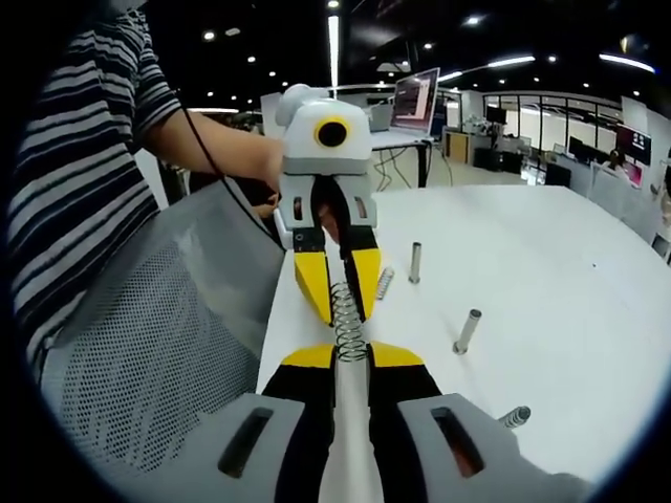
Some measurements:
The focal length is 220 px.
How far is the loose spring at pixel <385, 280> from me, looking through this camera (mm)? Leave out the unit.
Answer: 301
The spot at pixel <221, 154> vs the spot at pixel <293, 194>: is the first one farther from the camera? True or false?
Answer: true
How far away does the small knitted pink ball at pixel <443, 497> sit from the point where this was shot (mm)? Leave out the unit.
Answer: small knitted pink ball not visible
